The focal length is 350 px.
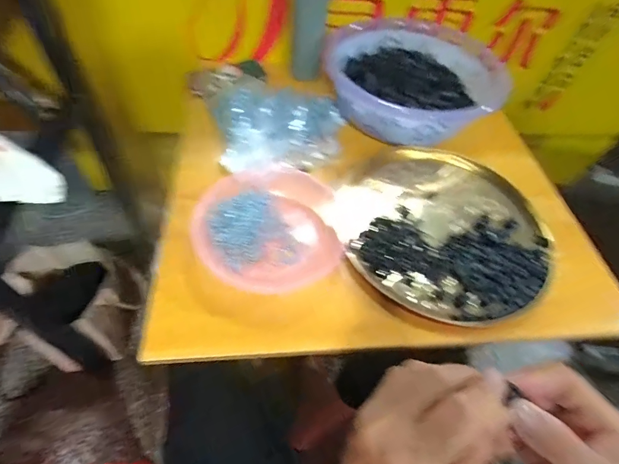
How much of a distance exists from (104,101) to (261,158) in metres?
0.476

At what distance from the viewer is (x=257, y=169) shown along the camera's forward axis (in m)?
0.506

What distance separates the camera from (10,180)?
454 mm

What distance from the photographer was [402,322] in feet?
1.372

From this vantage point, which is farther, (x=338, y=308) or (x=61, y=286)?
(x=61, y=286)

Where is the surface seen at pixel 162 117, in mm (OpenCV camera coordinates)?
(-325, -254, 763)

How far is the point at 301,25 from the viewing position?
63.5 cm

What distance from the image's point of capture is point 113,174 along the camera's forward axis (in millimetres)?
823

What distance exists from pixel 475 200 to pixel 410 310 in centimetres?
22.7

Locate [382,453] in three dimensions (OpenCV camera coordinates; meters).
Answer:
(0.038, 0.114, 0.181)

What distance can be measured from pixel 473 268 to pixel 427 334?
0.360ft

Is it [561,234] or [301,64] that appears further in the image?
[301,64]

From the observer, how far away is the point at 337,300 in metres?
0.430

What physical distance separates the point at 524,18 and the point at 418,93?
0.285 meters

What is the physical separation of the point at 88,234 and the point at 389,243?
96.1 centimetres

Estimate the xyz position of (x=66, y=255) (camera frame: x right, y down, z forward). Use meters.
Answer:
(-0.553, 0.053, 0.782)

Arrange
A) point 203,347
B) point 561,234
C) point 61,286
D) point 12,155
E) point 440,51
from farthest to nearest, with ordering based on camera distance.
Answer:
point 61,286 → point 440,51 → point 561,234 → point 12,155 → point 203,347

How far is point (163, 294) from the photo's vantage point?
16.10 inches

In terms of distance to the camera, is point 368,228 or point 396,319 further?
point 368,228

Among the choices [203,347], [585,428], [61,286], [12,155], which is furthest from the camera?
[61,286]

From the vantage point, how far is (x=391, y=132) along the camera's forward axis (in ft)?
1.773

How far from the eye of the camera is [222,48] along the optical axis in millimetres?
684

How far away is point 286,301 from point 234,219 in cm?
12.7
